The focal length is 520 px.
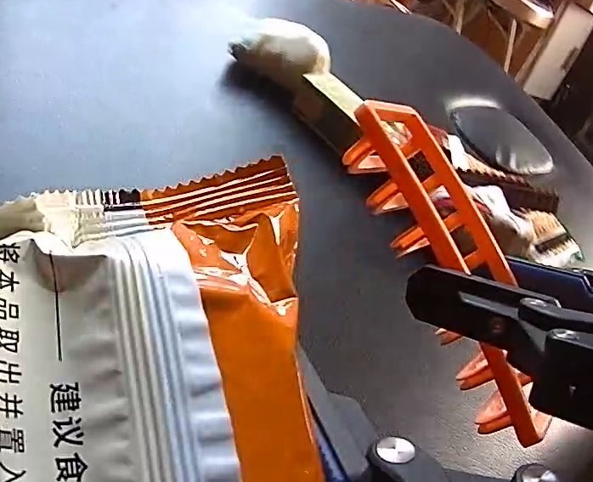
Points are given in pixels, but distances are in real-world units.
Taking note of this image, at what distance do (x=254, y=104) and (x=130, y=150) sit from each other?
120mm

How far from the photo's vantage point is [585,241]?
477 mm

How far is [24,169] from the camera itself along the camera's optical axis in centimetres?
25.5

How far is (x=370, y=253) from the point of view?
0.326 meters

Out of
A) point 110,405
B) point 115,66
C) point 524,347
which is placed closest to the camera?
point 110,405

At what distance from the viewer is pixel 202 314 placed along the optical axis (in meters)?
0.084

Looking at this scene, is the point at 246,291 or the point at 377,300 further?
the point at 377,300

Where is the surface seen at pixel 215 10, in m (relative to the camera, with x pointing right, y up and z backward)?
(-0.070, 0.224, -0.471)

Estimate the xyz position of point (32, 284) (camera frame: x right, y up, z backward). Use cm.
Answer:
(-4.3, -0.8, -7.9)

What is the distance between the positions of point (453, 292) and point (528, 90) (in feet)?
7.246

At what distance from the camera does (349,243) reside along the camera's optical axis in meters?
0.324

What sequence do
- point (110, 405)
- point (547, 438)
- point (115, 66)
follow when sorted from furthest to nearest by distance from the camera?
point (115, 66)
point (547, 438)
point (110, 405)

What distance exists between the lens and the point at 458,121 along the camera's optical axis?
52.2 centimetres

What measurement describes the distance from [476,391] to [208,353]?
0.251m

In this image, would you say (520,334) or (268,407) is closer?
(268,407)

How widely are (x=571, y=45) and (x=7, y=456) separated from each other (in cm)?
245.2

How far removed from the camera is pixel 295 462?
8.1 centimetres

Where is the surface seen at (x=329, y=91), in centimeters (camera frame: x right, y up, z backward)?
(2.8, 10.9, -37.8)

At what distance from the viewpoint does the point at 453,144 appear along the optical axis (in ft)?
1.290

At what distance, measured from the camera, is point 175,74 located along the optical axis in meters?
0.371

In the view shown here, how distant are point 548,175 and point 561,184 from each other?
2.0 centimetres

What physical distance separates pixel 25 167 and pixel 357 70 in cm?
34.6

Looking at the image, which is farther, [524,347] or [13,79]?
[13,79]
